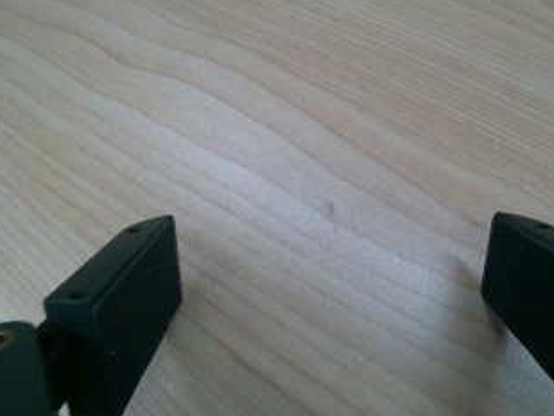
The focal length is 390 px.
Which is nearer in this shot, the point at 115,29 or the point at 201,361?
the point at 201,361

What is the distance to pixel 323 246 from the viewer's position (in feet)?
0.353

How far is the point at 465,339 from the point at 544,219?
45 millimetres

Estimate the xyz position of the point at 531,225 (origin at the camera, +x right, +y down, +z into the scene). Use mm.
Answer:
(52, 3, 77)

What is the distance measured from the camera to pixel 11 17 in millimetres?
162

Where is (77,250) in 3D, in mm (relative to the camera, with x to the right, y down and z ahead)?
(-55, 12, 110)

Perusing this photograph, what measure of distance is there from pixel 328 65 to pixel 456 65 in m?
0.047

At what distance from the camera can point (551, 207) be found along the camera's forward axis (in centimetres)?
11.0

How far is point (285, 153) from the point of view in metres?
0.124

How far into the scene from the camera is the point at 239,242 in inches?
4.30

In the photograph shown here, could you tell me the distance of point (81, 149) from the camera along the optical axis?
0.418 ft

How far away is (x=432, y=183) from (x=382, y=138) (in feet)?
0.072

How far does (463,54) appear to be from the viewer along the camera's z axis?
14.3 cm

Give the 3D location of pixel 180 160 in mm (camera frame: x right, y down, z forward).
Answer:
(-30, -15, 124)

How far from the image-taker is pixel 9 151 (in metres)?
0.128

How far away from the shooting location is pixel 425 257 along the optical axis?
0.105 m

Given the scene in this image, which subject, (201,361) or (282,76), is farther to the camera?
(282,76)

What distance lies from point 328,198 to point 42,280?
0.267 ft

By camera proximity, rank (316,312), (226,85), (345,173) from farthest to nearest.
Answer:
(226,85) → (345,173) → (316,312)

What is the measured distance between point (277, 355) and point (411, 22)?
0.447 feet

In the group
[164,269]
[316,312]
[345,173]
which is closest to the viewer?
[164,269]

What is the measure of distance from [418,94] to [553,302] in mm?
88

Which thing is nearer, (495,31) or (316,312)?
(316,312)
